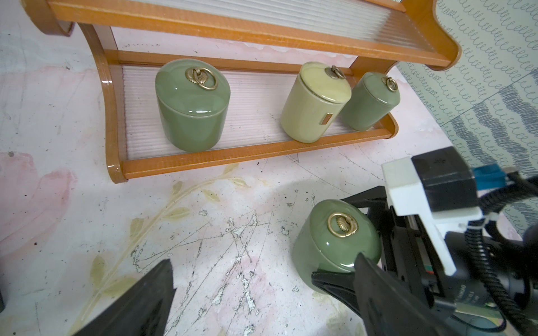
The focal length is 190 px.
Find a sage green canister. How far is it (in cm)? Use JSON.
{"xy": [191, 85], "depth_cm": 18.3}
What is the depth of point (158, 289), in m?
0.082
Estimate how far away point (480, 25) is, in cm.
50.0
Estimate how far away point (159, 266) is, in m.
0.087
